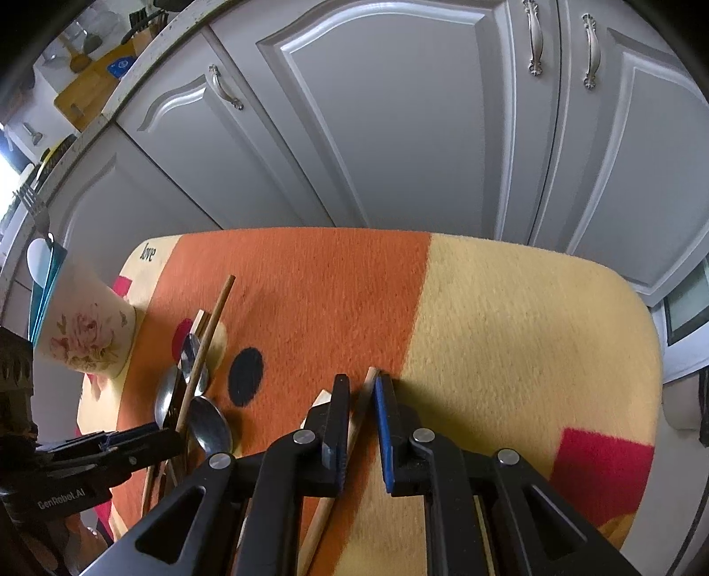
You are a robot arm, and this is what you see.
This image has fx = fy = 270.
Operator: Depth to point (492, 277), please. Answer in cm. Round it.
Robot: 13 centimetres
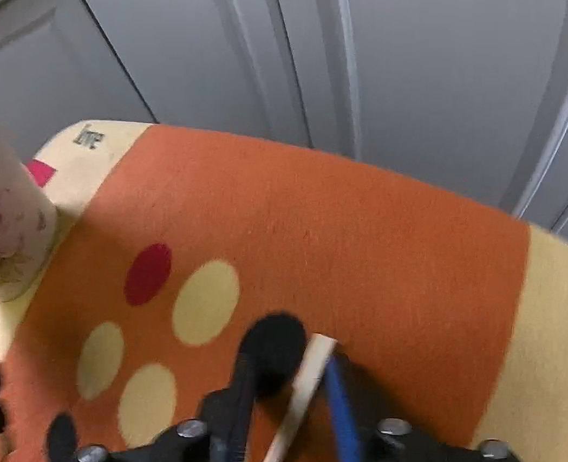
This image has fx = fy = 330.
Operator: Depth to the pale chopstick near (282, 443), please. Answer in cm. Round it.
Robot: 11 centimetres
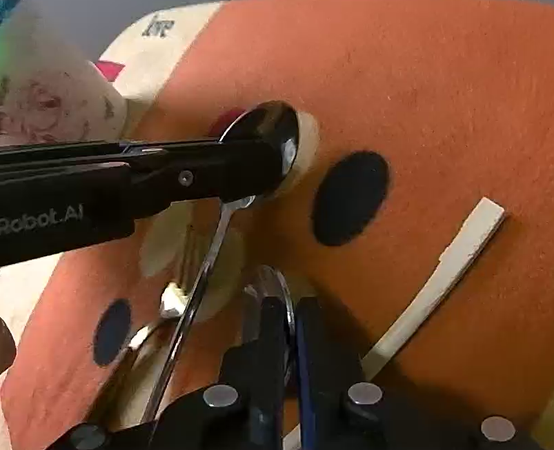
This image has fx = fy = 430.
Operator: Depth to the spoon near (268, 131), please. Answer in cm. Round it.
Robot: 16 centimetres
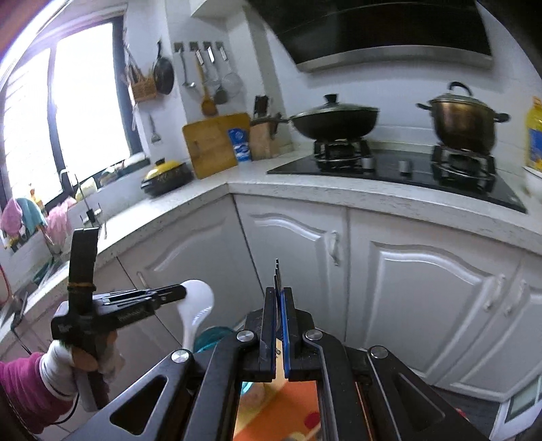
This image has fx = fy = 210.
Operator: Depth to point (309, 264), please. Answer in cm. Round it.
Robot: 66 centimetres
